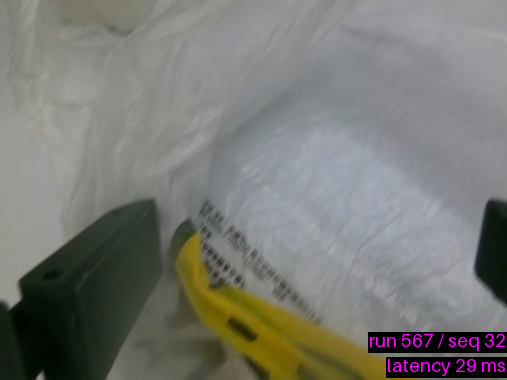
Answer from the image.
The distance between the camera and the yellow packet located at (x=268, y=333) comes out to 97 mm.
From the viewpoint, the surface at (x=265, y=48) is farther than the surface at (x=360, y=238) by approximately 54 mm.
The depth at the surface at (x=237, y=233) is 166 mm.
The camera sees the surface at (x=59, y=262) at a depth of 70 mm.
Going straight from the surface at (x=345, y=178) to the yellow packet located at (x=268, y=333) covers 91 mm.
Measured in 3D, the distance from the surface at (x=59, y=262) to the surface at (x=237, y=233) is 101 mm.
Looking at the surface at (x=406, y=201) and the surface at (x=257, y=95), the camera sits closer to the surface at (x=406, y=201).
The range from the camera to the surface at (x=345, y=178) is 164 mm.
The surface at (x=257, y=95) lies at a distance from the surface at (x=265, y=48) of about 31 mm.
